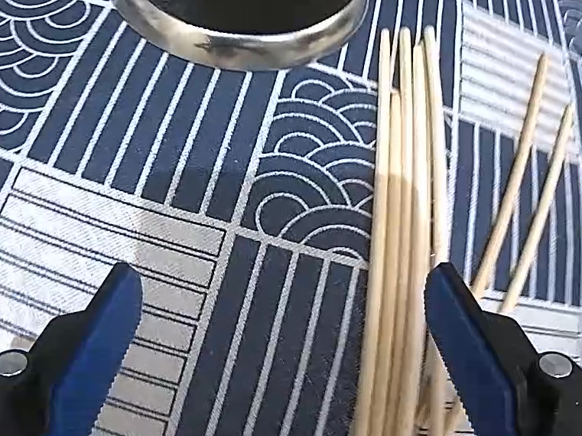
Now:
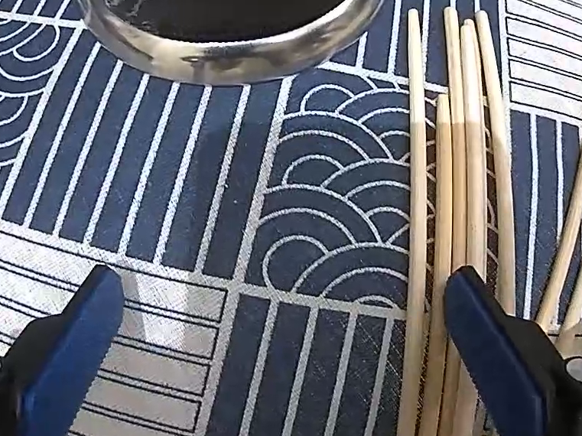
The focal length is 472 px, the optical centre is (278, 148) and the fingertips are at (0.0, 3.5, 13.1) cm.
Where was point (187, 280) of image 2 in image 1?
[192, 220]
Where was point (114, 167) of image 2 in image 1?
[134, 124]
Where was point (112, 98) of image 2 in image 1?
[135, 68]
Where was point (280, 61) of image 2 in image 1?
[277, 56]
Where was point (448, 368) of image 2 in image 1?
[402, 313]
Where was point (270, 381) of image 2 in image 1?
[257, 310]
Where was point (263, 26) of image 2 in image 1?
[270, 25]
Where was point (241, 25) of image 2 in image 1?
[253, 22]
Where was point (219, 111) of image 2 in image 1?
[226, 89]
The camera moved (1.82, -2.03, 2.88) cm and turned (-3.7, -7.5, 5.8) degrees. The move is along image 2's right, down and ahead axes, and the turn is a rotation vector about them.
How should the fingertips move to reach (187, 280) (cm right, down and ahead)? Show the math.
In image 1: (192, 220)
Lens distortion: small
Corrected for the turn = (192, 220) rotated by (3.7, 7.5, -5.8) degrees = (261, 193)
Parallax in y = 193 − 280 = -87 px
Pixels from centre = 193 − 148 = 45 px
Depth = (focal length × move down − pixels from centre × move ahead) / parallax = (472 × (-2.03) − 45 × 2.88) / (-87) = (-958.16 − 129.6) / (-87) = -1087.76 / (-87) = 12.5 cm
Right of the camera = (x − centre x) × depth / focal length = (187 − 278) × 12.5 / 472 = -2.4 cm
Down from the camera = (y − centre y) × depth / focal length = (280 − 148) × 12.5 / 472 = 3.5 cm
From the fingertips = (right, down, depth) − fingertips = (-2.4, 3.5, 12.5) − (0.0, 3.5, 13.1) = (-2.4, 0.0, -0.6) cm
Between the fingers? maybe
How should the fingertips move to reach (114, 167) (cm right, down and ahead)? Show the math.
In image 1: (134, 124)
Lens distortion: small
Corrected for the turn = (134, 124) rotated by (3.7, 7.5, -5.8) degrees = (196, 106)
Parallax in x = 196 − 114 = 82 px
Pixels from centre = 196 − 278 = -82 px
Depth = (focal length × move right − pixels from centre × move ahead) / parallax = (472 × 1.82 − (-82) × 2.88) / 82 = (859.04 − (-236.16)) / 82 = 1095.2 / 82 = 13.4 cm
Right of the camera ≈ -4.9 cm
Down from the camera ≈ 0.6 cm
From the fingertips = (right, down, depth) − fingertips = (-4.9, 0.6, 13.4) − (0.0, 3.5, 13.1) = (-4.9, -2.9, 0.3) cm
Between the fingers? no
